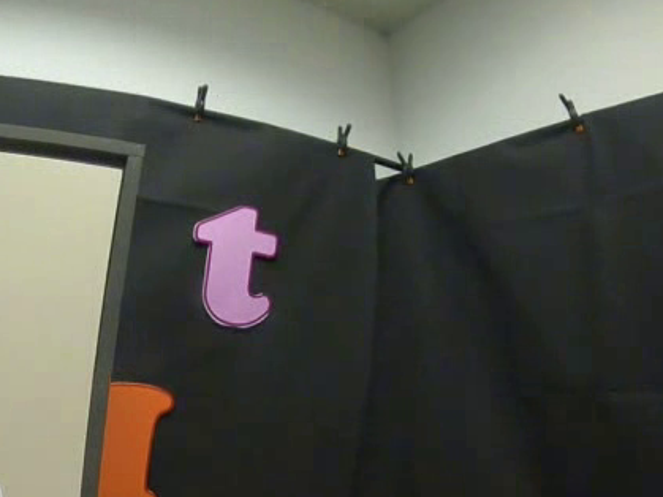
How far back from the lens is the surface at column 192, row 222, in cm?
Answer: Roughly 127.2 cm.
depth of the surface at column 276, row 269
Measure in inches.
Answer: Roughly 54.7 in.
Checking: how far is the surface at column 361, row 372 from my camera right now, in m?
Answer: Roughly 1.444 m.
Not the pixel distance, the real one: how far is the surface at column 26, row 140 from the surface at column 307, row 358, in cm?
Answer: Roughly 109.2 cm.
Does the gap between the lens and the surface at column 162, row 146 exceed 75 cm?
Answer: Yes.
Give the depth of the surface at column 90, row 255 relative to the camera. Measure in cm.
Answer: Roughly 40.6 cm.
